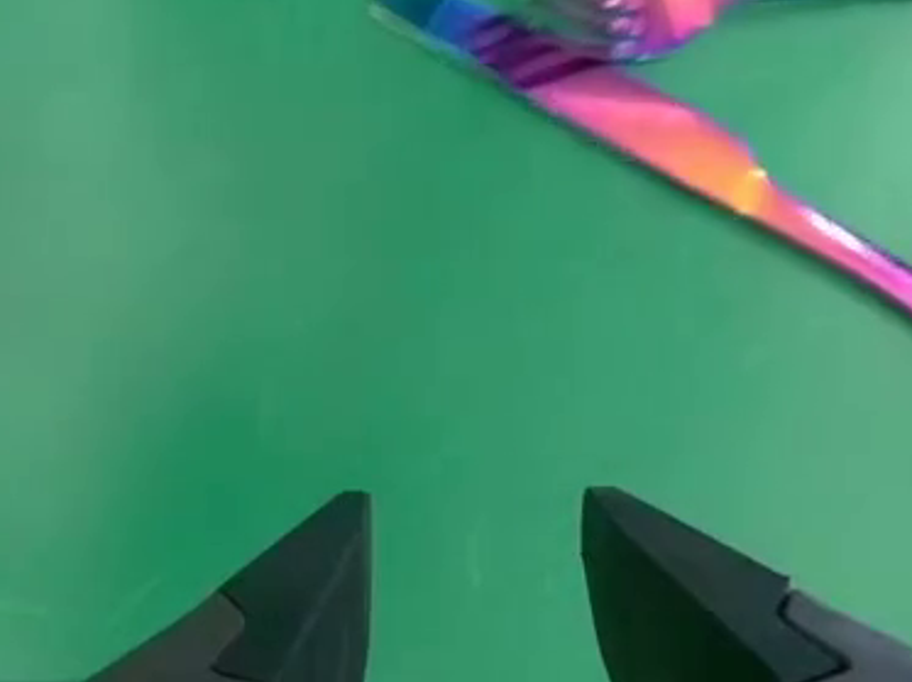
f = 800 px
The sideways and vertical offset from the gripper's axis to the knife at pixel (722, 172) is 0.071 m to the right and 0.039 m up.
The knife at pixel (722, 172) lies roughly 0.142 m from the fingertips.
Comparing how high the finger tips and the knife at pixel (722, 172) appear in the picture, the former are lower.
